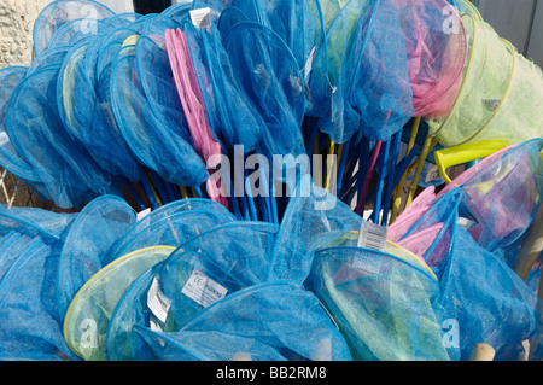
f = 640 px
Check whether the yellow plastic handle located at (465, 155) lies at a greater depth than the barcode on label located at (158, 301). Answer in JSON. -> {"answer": true}
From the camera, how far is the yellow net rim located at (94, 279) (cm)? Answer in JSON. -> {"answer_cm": 72.4}
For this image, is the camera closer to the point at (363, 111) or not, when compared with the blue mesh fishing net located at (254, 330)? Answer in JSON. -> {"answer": false}
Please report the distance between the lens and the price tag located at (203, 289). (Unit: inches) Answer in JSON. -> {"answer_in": 28.2}
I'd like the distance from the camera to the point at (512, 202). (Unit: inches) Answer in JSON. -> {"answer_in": 34.8}
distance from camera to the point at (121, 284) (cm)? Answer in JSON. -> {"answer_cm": 74.0}
